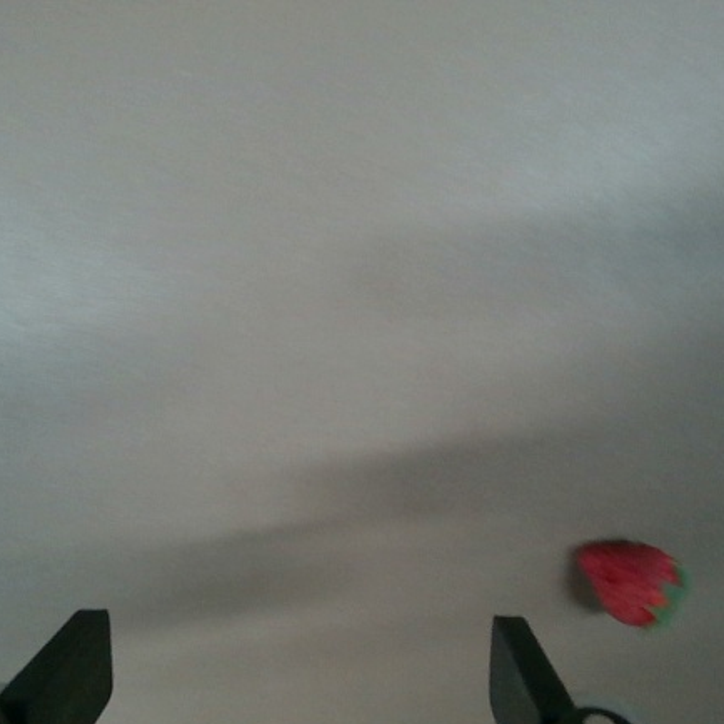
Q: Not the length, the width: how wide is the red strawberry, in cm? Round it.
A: 3
